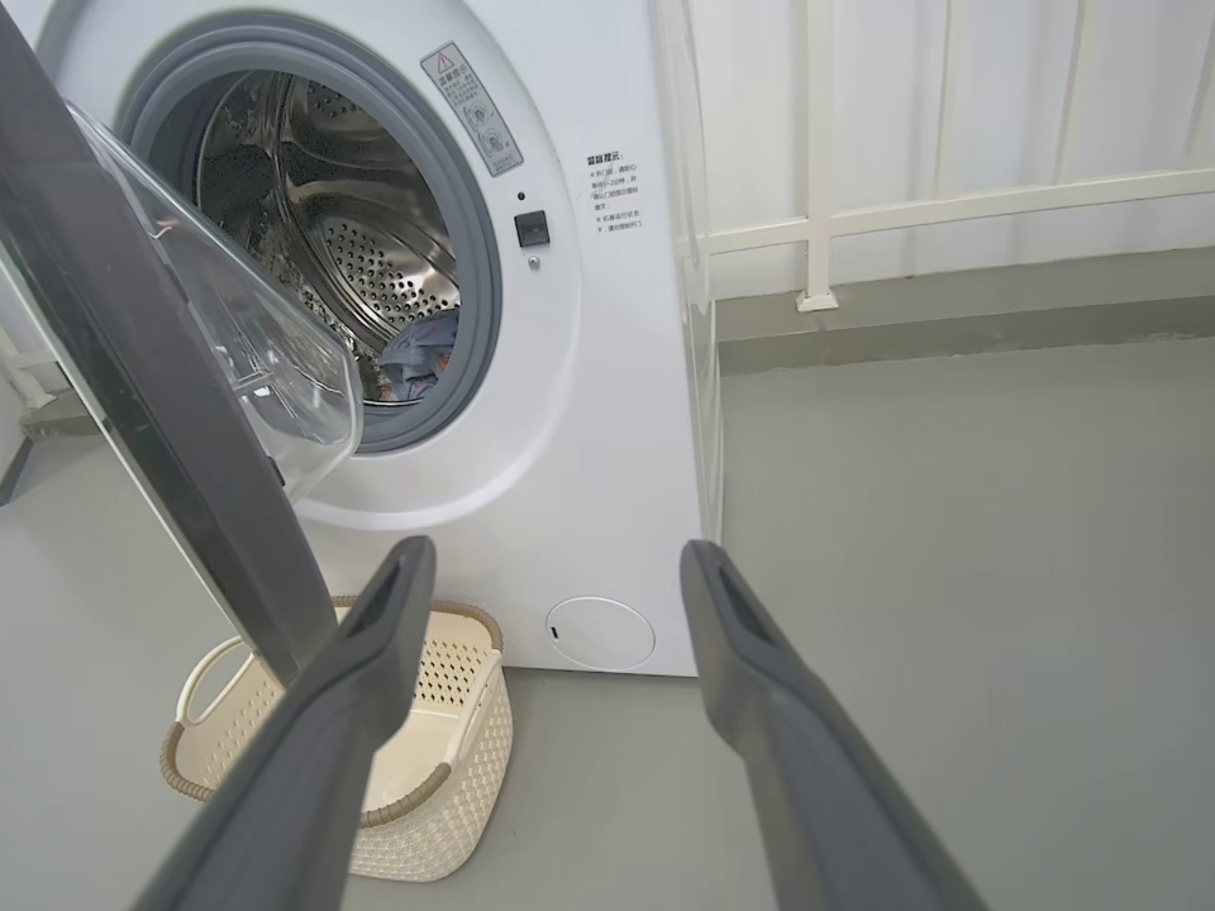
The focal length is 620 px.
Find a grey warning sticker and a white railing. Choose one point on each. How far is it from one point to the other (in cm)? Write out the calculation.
Grey warning sticker: pixel (473, 106), depth: about 37.5 cm
White railing: pixel (994, 203), depth: about 99.9 cm
Offset across the image: about 82.6 cm
Depth offset = 99.9 - 37.5 = 62.4 cm
Distance = sqrt(offset across the image^2 + depth offset^2) = sqrt(82.6^2 + 62.4^2) = 103.5 cm
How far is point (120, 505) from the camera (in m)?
1.260
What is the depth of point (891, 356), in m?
1.060
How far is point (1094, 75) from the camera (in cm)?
88.7
